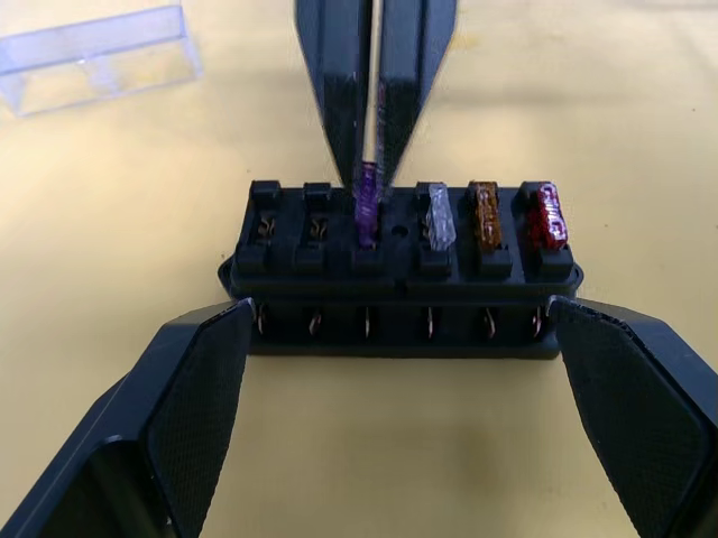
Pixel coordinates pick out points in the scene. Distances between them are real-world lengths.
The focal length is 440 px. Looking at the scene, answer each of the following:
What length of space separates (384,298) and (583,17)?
0.21 m

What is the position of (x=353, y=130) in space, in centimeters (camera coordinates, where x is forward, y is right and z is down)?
(10.4, -0.1, -3.2)

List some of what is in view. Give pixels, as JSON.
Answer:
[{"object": "clear cover", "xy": [94, 56]}]

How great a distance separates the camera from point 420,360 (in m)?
0.13

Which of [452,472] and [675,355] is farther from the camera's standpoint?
[452,472]

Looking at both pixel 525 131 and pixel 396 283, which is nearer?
pixel 396 283

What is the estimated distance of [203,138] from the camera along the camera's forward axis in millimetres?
199

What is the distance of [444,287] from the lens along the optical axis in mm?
118

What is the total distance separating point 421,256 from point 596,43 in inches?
7.18

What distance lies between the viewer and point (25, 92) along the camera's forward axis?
22.9 centimetres

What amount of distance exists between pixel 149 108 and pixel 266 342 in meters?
0.15

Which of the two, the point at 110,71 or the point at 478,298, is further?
the point at 110,71

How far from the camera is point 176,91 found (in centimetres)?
22.2

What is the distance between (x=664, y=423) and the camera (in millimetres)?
63

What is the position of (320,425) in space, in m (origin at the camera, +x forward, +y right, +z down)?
(0.122, -0.010, 0.043)

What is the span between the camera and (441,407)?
124 mm

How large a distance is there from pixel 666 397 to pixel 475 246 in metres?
0.07

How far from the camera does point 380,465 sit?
114 mm
